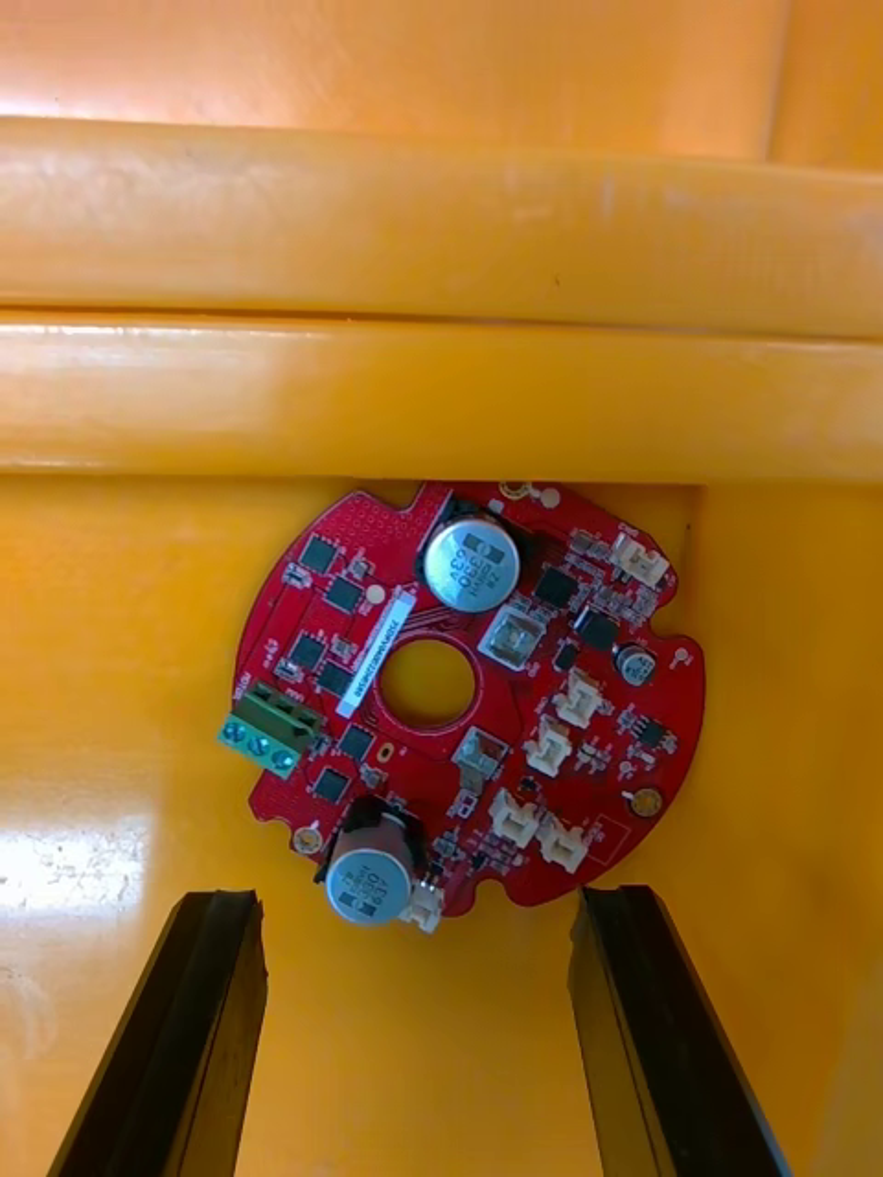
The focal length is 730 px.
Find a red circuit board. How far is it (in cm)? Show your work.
Pixel: (596, 791)
Edges: (295, 699), (703, 699)
Apparent span = 703 - 295 = 408 px
Actual span ≈ 7.9 cm
Depth = focal length * actual span / apparent span = 730 * 7.9 / 408 = 14.1 cm
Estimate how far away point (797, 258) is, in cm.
6.8
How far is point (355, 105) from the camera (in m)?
0.12
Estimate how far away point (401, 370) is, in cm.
6.9
